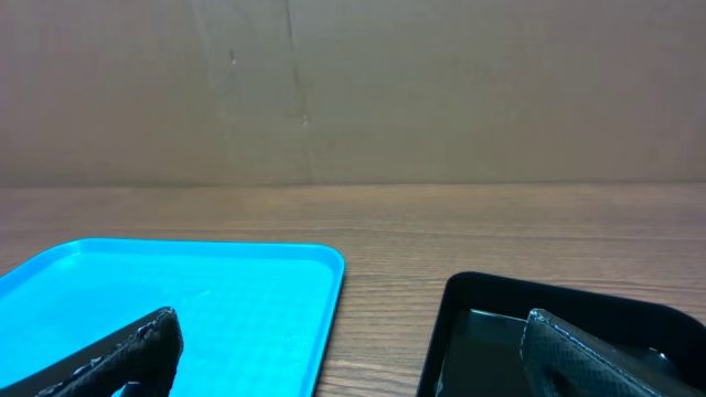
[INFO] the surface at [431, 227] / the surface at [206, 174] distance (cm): 44
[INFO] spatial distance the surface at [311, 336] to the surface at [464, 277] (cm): 15
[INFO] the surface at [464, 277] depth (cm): 33
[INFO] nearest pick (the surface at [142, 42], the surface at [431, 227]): surface at [431, 227]
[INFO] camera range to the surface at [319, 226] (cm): 52
